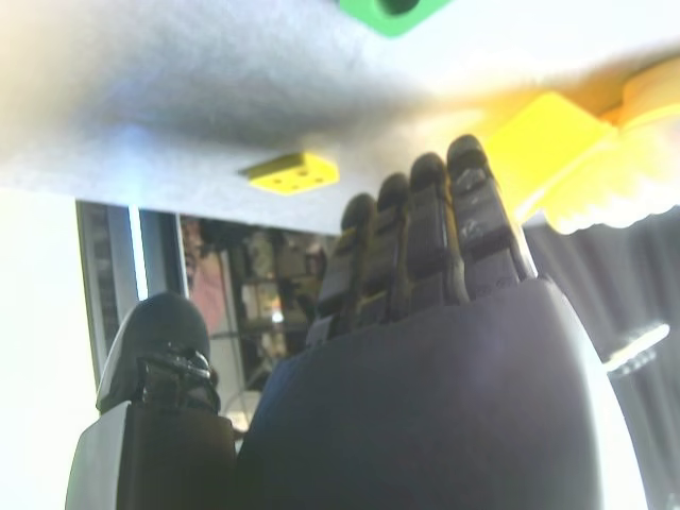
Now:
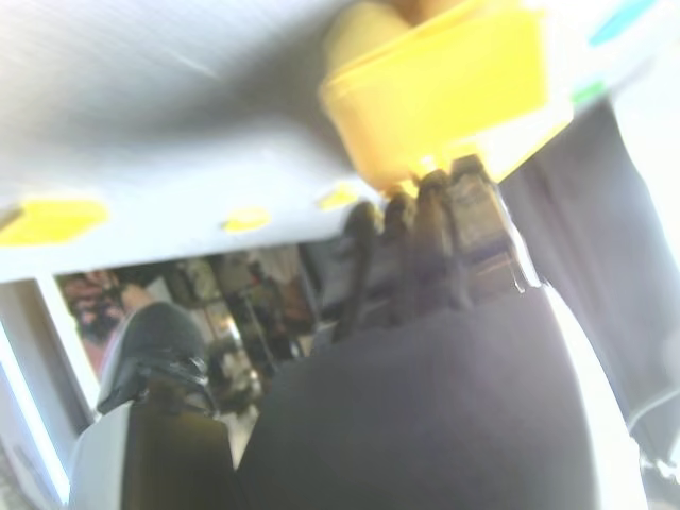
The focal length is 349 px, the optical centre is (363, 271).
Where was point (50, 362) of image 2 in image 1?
[169, 285]
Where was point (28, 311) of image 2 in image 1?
[160, 232]
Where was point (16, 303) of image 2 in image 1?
[152, 221]
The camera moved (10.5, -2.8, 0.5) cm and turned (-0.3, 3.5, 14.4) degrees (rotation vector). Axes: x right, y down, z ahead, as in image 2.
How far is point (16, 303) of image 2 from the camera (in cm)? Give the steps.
Same point in image 1: (152, 221)
Lens distortion: too large to triangulate
Estimated depth ≈ 35.2 cm
